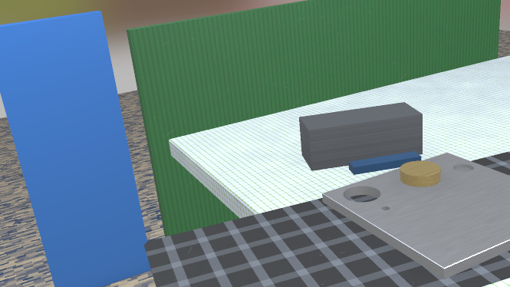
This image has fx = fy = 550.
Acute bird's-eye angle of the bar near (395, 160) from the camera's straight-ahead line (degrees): 83
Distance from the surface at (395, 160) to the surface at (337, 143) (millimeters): 73
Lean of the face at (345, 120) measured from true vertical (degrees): 90
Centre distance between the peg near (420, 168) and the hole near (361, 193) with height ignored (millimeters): 72
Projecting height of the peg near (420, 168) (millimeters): 12
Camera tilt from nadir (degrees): 70
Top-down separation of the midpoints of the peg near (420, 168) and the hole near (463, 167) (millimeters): 57
